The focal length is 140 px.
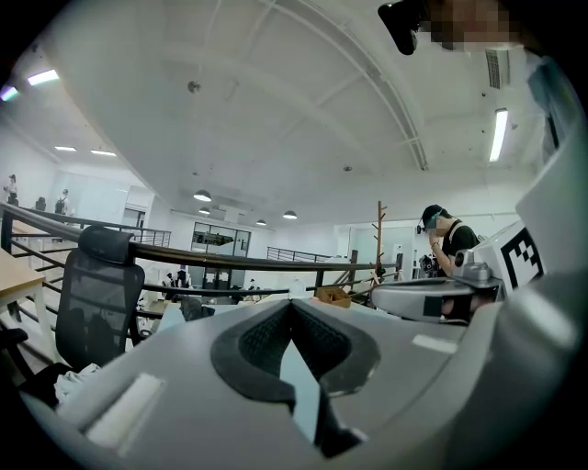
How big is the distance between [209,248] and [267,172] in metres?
4.690

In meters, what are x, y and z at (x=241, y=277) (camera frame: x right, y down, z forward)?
(-3.008, 2.778, 7.999)

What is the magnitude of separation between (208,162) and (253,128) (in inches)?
77.23

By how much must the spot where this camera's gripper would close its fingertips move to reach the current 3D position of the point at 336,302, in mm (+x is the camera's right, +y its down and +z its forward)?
(286, 391, 688)

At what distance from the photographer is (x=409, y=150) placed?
241.5cm

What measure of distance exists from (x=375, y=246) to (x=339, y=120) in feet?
15.358

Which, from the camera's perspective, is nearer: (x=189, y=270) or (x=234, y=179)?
(x=234, y=179)

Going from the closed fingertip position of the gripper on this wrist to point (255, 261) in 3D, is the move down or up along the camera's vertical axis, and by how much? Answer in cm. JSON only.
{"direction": "down", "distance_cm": 13.5}

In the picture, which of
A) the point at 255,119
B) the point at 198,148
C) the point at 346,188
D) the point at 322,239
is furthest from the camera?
the point at 322,239

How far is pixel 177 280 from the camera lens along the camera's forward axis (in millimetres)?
5689

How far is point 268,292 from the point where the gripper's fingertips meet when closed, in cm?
94.0

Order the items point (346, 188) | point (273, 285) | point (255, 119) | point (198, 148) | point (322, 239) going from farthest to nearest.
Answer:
point (273, 285)
point (322, 239)
point (346, 188)
point (198, 148)
point (255, 119)

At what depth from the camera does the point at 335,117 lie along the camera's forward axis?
219.1 cm

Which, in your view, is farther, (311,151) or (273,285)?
(273,285)

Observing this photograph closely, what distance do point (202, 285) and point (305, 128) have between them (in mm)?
8442

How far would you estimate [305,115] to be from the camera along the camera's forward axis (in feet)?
7.279

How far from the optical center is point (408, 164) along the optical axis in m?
2.901

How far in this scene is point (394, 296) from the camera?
0.118m

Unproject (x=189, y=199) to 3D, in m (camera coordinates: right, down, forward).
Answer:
(-4.694, -1.538, 5.558)

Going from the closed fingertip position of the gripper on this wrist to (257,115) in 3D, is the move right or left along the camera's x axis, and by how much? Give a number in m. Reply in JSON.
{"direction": "left", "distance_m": 0.667}

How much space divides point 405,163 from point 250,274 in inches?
333.19

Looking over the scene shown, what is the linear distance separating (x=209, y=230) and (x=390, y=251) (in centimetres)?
807.8

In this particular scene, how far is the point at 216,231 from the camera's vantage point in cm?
648.1

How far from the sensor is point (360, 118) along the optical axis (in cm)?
208.4

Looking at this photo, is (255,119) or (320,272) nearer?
(320,272)

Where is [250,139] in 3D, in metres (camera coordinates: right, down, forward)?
(-0.978, -2.274, 2.958)

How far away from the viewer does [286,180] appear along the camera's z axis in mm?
4680
